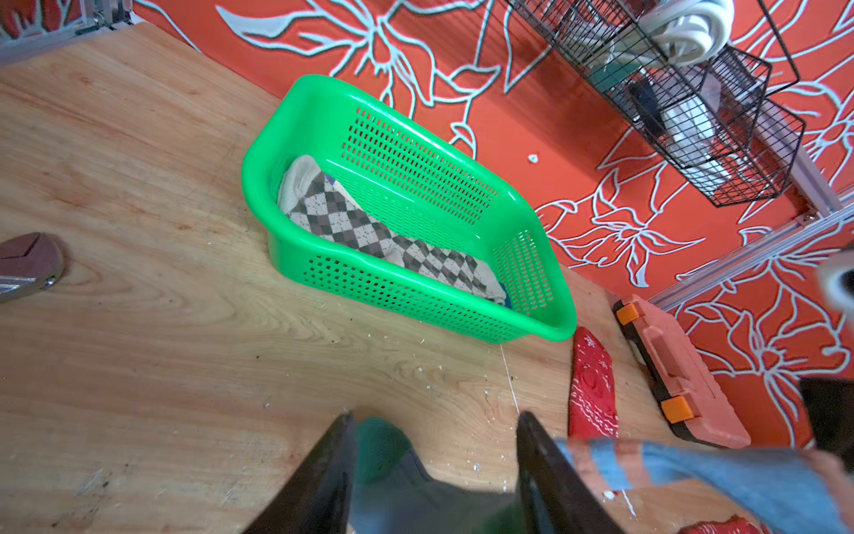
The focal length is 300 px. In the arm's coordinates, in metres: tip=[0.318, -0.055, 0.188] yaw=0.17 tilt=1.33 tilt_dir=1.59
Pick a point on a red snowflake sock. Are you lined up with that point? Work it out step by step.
Red snowflake sock: at (591, 390)
Going straight down, the gripper lands at: (291, 515)
Gap right in the image ≈ 0.377 m
Gap up in the image ≈ 0.166 m
Image right, in the arm's axes = (cos(yaw), sin(yaw)) = (cos(0.17), sin(0.17)) = (0.986, 0.169)
Image up, in the arm's axes = (-sin(yaw), cos(yaw)) = (-0.169, 0.986)
Move = gap right · image right + gap up · image up = 0.377 · (0.986, 0.169) + 0.166 · (-0.169, 0.986) = (0.344, 0.227) m
Goal = tip + move = (0.318, -0.055) + (0.344, 0.227) = (0.662, 0.172) m
Length of the move = √(0.344² + 0.227²) = 0.412 m
Lined up (within 0.02 m)? 0.412 ≥ 0.02, so no
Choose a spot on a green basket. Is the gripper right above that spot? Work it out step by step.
Green basket: at (410, 179)
Going straight down, the gripper lands at: (291, 515)
Gap right in the image ≈ 0.037 m
Gap up in the image ≈ 0.370 m
Image right, in the arm's axes = (cos(yaw), sin(yaw)) = (cos(0.17), sin(0.17)) = (0.986, 0.169)
Image up, in the arm's axes = (-sin(yaw), cos(yaw)) = (-0.169, 0.986)
Move = gap right · image right + gap up · image up = 0.037 · (0.986, 0.169) + 0.370 · (-0.169, 0.986) = (-0.026, 0.371) m
Goal = tip + move = (0.318, -0.055) + (-0.026, 0.371) = (0.292, 0.316) m
Length of the move = √((-0.026)² + 0.371²) = 0.372 m
Lined up (within 0.02 m)? 0.372 ≥ 0.02, so no
